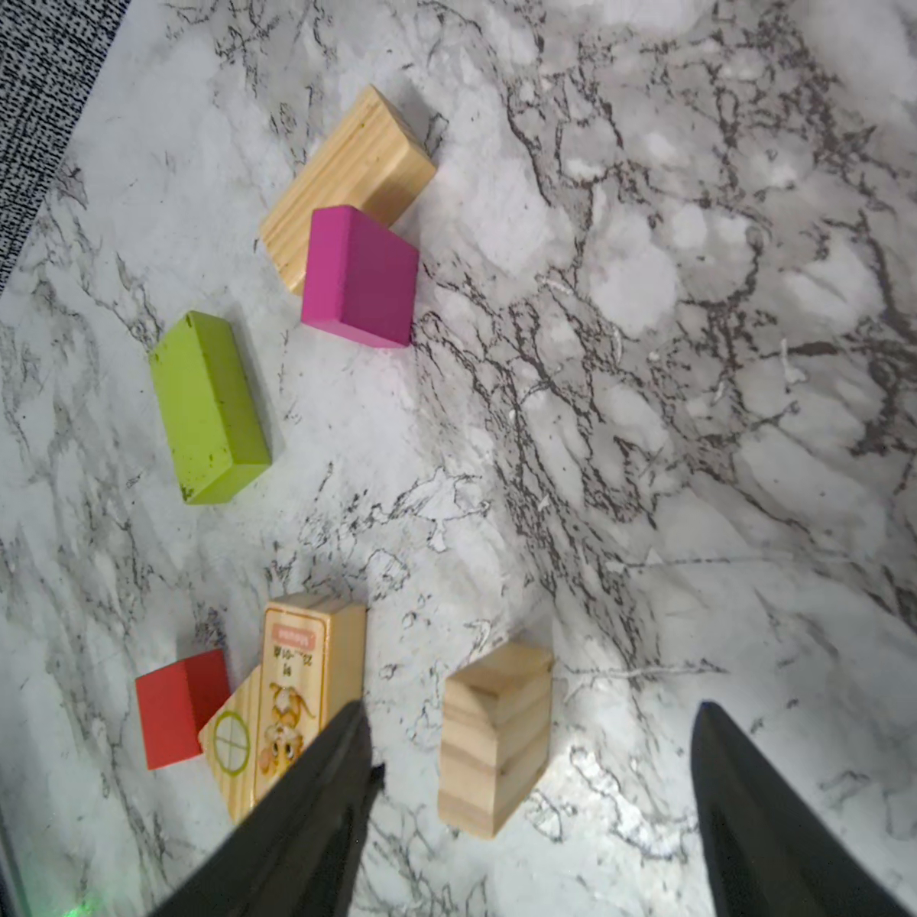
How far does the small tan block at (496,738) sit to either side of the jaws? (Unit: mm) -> 7 mm to the left
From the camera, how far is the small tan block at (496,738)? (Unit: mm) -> 110 mm
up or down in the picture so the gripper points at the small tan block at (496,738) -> down
